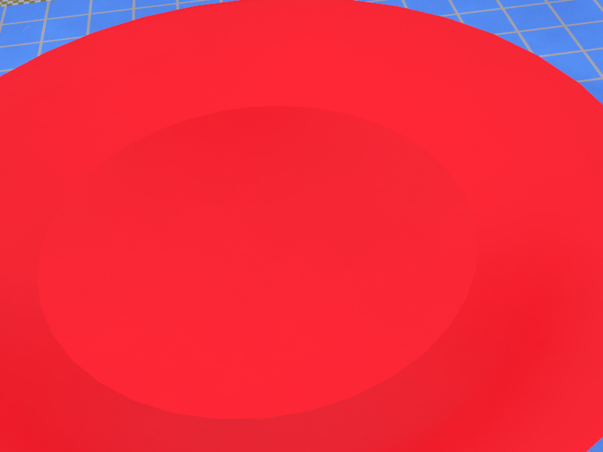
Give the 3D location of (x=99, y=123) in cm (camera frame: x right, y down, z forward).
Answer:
(-7.0, -3.6, 28.1)

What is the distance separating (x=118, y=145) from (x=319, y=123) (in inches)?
2.72

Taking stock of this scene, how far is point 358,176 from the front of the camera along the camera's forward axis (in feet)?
0.85

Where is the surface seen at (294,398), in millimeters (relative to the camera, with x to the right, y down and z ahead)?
(-2, 42, 200)

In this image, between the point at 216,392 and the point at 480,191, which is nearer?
the point at 216,392

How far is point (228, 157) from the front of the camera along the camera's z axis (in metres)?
0.27

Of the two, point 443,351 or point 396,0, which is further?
point 396,0

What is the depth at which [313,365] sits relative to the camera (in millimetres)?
207

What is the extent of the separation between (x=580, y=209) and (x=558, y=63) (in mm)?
98

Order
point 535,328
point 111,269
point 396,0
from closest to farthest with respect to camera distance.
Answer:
1. point 535,328
2. point 111,269
3. point 396,0

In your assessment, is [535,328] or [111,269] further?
[111,269]

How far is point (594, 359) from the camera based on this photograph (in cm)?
18.7

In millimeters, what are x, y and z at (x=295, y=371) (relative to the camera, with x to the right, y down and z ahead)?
(-2, 37, 206)

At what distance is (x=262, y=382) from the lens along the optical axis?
8.04 inches

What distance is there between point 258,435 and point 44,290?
8.1 centimetres

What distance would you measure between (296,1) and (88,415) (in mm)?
181

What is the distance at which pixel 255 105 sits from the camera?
11.46 inches

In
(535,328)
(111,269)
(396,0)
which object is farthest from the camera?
(396,0)

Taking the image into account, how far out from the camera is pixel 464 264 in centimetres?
22.9

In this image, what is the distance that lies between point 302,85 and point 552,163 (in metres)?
0.10

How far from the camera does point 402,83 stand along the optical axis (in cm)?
28.5

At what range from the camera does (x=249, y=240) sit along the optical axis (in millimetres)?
241
